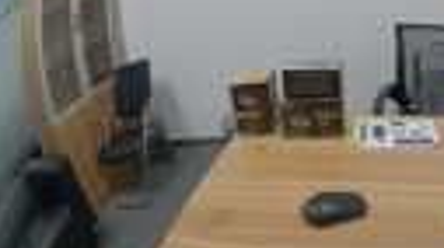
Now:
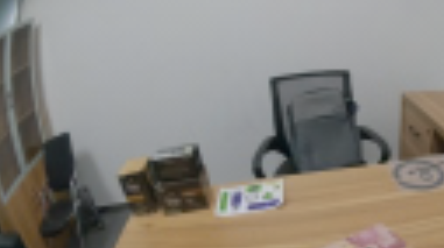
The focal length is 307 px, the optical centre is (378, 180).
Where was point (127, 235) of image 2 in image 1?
[228, 157]
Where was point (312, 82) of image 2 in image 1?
[439, 35]
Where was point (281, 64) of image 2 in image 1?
[400, 15]
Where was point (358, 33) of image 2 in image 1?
out of view
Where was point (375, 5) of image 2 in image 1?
out of view
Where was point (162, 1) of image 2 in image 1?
out of view
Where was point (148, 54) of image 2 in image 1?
out of view
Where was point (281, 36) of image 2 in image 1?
out of view
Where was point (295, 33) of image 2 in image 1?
out of view
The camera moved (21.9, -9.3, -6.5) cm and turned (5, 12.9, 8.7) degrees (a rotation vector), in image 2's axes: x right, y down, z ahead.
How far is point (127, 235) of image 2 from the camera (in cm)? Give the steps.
Match in image 1: (228, 157)
Lens distortion: too large to triangulate
Depth by eye ≈ 62.3 cm
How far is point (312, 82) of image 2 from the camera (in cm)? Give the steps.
Match in image 1: (439, 35)
Lens distortion: too large to triangulate
Depth by eye ≈ 149.7 cm
